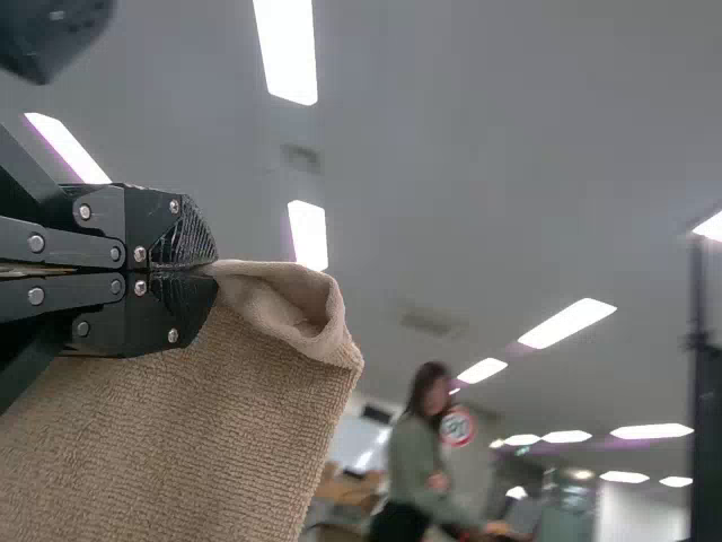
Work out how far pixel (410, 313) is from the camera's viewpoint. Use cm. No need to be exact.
504 centimeters

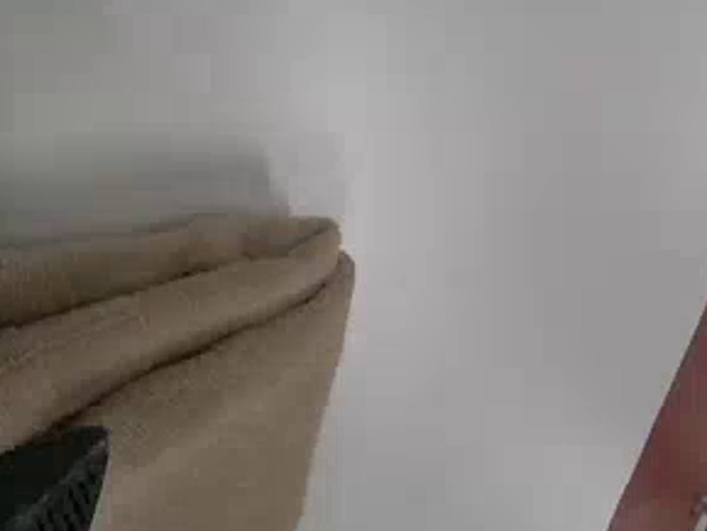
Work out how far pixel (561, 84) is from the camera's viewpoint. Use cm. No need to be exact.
41 centimeters

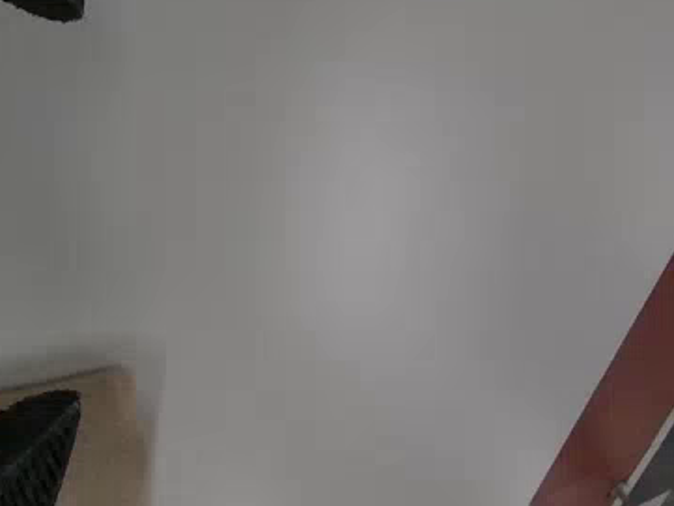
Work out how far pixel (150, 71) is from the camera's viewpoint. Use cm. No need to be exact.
28 centimeters

